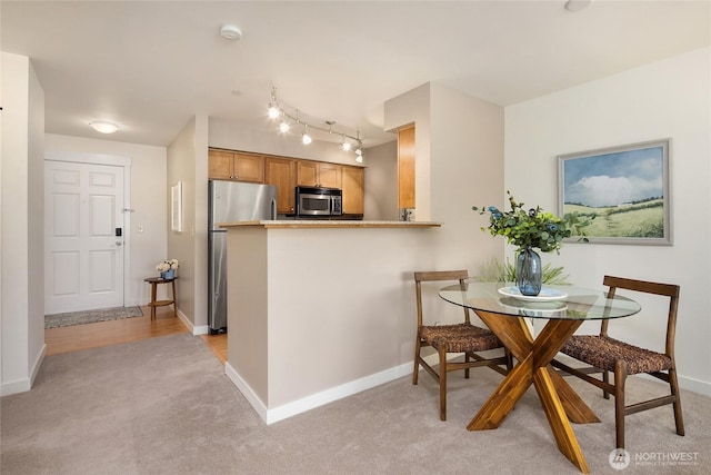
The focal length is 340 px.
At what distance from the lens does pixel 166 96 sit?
3207mm

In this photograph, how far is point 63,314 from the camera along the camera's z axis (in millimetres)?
4547

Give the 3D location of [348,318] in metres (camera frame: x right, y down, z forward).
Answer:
(-0.05, 0.56, 2.38)

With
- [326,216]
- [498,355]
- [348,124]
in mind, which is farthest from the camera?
[326,216]

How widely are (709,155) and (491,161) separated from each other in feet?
4.98

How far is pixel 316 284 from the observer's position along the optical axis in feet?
7.32

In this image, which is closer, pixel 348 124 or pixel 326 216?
pixel 348 124

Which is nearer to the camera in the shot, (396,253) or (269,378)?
(269,378)

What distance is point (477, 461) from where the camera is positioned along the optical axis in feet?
5.61

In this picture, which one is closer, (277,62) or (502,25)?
(502,25)

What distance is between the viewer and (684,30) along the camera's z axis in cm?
216

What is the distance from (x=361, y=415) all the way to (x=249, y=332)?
91cm

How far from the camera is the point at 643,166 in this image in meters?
2.64

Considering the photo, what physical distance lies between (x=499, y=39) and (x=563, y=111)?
1.25 m

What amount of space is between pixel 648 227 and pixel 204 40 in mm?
3481

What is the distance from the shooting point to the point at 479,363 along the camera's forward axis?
2178 millimetres

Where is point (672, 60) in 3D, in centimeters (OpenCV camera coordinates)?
(231, -129, 250)

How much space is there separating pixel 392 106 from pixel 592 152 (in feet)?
5.84

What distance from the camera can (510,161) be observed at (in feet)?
11.5

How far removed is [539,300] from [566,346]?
1.44ft

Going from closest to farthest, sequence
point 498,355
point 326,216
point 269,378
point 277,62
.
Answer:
point 269,378
point 277,62
point 498,355
point 326,216

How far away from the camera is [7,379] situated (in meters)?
2.41

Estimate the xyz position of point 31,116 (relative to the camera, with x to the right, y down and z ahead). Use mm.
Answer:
(-2436, -911, 2580)
